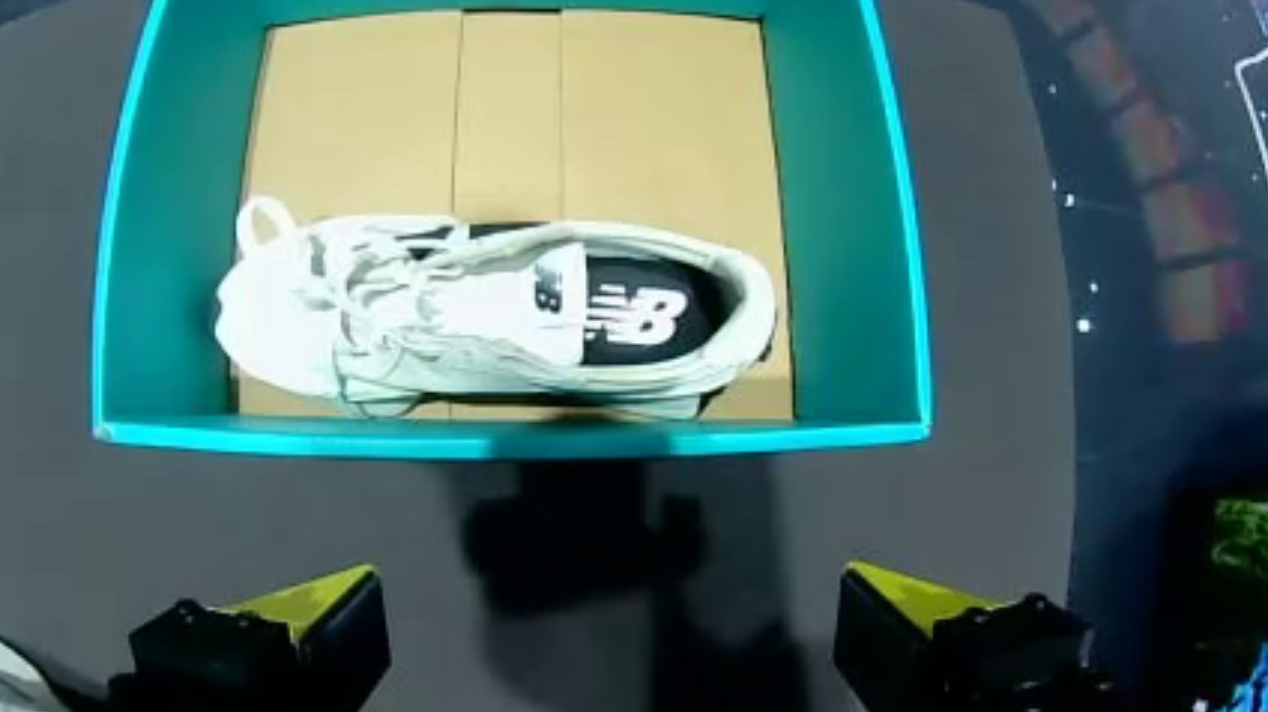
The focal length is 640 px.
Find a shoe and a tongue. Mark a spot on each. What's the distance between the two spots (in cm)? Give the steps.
Shoe: pixel (369, 312), depth ≈ 26.8 cm
Tongue: pixel (527, 306), depth ≈ 27.0 cm
Gap in the image plane ≈ 7.2 cm
Depth gap = 27.0 − 26.8 = 0.2 cm
Straight-line distance = √(gap in the image plane² + depth gap²) = √(7.2² + 0.2²) = 7.2 cm
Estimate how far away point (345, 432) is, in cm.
24.3
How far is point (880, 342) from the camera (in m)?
0.285
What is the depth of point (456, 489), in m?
0.360
